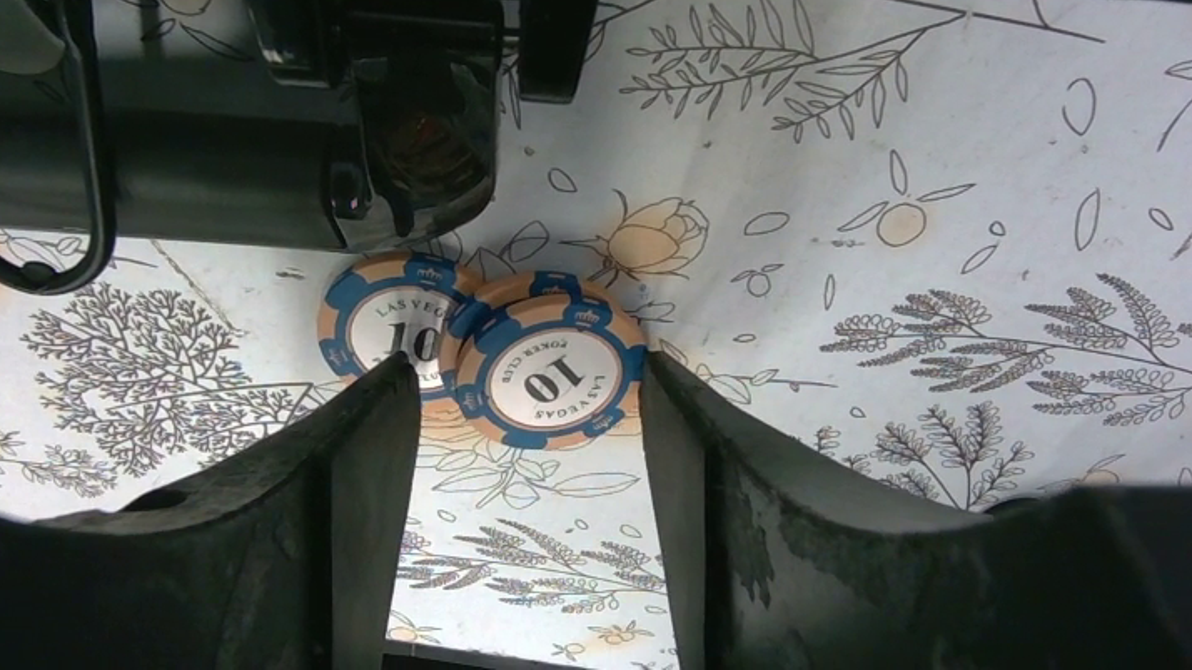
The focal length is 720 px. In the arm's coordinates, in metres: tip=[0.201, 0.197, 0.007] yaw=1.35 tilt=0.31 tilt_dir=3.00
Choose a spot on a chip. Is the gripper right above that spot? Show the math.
Chip: at (553, 356)
Where the gripper would land: (528, 365)
Gap right in the picture ≈ 0.005 m
Gap up in the picture ≈ 0.006 m
Picture right, in the arm's axes = (cos(yaw), sin(yaw)) = (cos(1.35), sin(1.35)) = (0.219, 0.976)
Picture up, in the arm's axes = (-sin(yaw), cos(yaw)) = (-0.976, 0.219)
Move = gap right × picture right + gap up × picture up = 0.005 × (0.219, 0.976) + 0.006 × (-0.976, 0.219) = (-0.005, 0.006) m
Target = tip + move = (0.201, 0.197) + (-0.005, 0.006) = (0.196, 0.203) m
Distance to move = √((-0.005)² + 0.006²) = 0.008 m
Lined up (within 0.02 m)? 0.008 < 0.02, so yes
